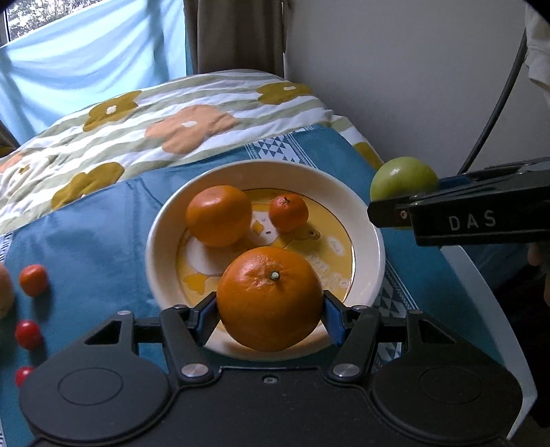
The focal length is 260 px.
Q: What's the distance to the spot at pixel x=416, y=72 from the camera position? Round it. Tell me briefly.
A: Its depth is about 56cm.
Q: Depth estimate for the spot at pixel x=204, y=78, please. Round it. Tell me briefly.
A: Roughly 94cm from the viewpoint.
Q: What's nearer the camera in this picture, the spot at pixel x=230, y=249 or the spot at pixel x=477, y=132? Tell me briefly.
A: Looks like the spot at pixel x=230, y=249.
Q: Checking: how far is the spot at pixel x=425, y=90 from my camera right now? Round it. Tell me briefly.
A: 57cm or so.
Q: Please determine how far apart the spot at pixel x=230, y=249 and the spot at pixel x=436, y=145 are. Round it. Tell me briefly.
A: The distance is about 73cm.
